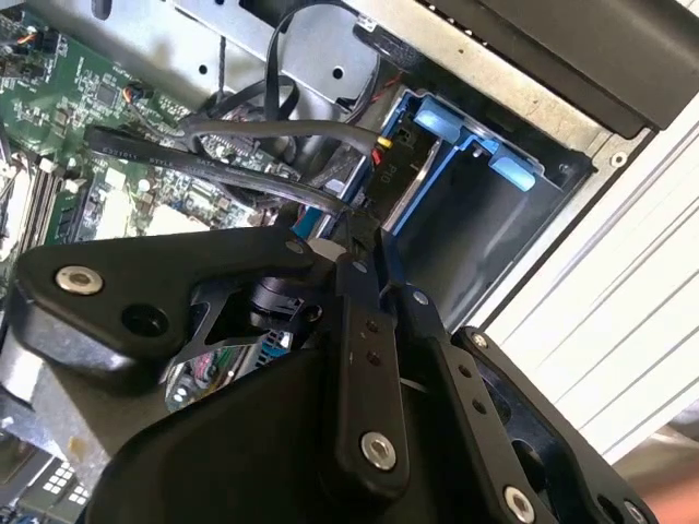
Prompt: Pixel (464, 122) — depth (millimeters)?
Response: 153 mm

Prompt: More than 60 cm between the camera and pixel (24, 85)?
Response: No

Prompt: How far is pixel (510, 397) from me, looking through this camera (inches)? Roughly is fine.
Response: 4 in

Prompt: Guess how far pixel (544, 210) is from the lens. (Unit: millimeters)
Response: 164 mm

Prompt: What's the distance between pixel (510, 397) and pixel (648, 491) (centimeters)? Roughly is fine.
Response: 60 cm

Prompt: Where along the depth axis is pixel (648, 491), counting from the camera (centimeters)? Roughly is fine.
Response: 53 cm

